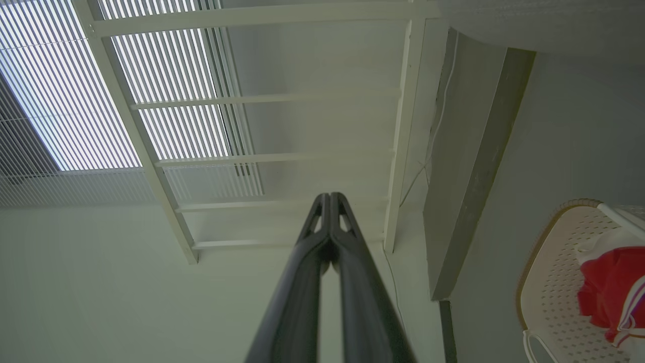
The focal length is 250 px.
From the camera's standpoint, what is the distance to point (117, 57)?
0.691 m

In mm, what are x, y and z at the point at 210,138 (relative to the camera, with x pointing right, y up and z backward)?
(-405, 149, -886)

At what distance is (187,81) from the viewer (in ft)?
2.548

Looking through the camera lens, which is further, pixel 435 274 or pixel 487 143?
pixel 435 274

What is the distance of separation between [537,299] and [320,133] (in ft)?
2.730

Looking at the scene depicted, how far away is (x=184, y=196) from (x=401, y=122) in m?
0.919

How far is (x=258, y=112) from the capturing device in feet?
3.210

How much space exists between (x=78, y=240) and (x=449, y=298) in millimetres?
1649

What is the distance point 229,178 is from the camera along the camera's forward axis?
101.8cm

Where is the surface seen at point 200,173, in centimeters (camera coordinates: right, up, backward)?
(-50.0, 2.6, -99.7)

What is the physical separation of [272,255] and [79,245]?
0.888 m

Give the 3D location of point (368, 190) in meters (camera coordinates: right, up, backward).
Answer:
(0.205, -0.046, -1.127)

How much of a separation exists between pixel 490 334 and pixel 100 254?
1.552 meters

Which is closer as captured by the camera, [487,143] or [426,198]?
[487,143]

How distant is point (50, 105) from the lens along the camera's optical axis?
3.083 feet

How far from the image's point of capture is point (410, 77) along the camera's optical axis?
70.1 cm

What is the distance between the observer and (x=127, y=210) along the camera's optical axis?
1109 millimetres

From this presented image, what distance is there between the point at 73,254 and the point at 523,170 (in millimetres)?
1722

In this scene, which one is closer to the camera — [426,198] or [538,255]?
[538,255]

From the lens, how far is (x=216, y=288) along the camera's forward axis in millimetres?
1020

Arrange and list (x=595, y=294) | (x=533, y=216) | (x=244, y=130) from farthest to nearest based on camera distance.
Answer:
(x=244, y=130) → (x=533, y=216) → (x=595, y=294)

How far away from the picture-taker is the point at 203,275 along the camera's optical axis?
1.035m

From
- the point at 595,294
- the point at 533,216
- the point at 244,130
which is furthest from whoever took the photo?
the point at 244,130
